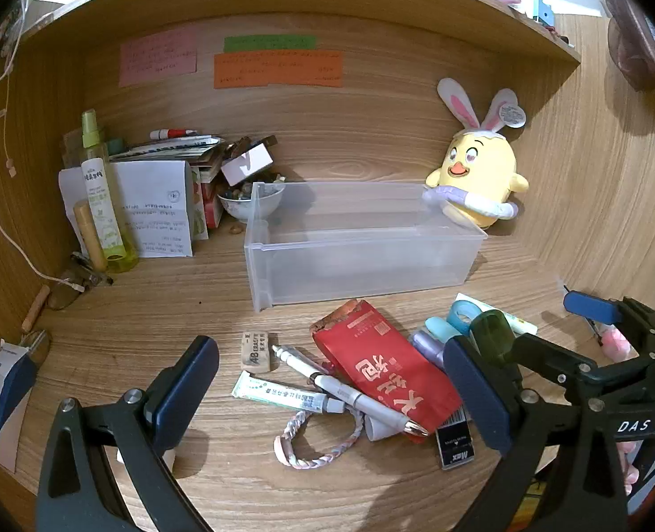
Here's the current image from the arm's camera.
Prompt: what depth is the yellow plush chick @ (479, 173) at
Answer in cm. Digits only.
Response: 36.7

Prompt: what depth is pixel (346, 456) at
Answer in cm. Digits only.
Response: 15.6

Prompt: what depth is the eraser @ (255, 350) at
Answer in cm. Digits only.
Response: 21.7

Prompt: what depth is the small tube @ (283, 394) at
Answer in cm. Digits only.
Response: 18.1

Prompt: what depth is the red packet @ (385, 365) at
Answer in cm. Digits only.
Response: 19.5

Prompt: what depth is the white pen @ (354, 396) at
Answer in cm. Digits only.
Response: 17.0

